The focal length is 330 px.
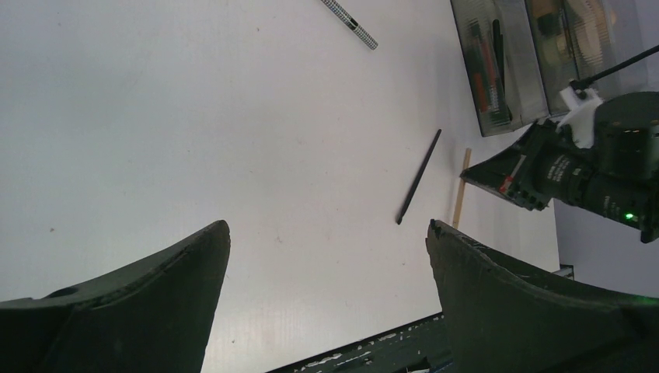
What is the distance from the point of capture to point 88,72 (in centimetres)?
21.8

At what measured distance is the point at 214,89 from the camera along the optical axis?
0.27 meters

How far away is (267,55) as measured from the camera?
1.001ft

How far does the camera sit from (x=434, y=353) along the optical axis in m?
0.41

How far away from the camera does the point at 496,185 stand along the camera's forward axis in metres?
0.41

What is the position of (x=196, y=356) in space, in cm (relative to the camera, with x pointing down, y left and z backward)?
(5.7, 4.5, -11.2)

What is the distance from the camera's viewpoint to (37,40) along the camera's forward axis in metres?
0.20

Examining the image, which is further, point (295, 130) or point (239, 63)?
point (295, 130)

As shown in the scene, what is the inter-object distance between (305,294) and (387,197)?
0.15 metres

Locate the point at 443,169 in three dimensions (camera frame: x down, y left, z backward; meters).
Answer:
(-0.025, -0.157, -0.467)

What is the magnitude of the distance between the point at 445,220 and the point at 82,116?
1.352 ft

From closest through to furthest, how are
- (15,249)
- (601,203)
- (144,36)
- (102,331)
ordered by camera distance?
1. (102,331)
2. (15,249)
3. (144,36)
4. (601,203)

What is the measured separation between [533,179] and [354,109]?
0.708 feet

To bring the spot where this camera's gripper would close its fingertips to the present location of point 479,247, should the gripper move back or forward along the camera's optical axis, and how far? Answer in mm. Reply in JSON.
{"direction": "back", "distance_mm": 43}

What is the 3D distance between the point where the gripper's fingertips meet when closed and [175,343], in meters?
0.07

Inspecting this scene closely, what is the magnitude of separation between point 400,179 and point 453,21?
0.30m

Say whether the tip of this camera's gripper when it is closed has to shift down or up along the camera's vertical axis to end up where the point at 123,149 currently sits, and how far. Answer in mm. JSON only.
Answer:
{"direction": "up", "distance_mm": 44}

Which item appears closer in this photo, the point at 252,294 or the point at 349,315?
the point at 252,294

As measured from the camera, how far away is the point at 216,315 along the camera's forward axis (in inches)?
10.03

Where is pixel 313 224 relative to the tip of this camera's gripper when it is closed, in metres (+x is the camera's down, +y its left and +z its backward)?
(0.018, 0.015, -0.170)

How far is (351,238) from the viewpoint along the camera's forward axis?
34.9 centimetres

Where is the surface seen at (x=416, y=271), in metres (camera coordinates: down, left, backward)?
(0.103, -0.104, -0.409)

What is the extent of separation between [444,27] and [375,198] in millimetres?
311

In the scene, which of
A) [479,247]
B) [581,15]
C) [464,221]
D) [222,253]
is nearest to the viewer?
[479,247]

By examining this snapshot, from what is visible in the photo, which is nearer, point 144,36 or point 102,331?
point 102,331

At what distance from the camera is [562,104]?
1.875ft

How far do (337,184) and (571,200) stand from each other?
0.24m
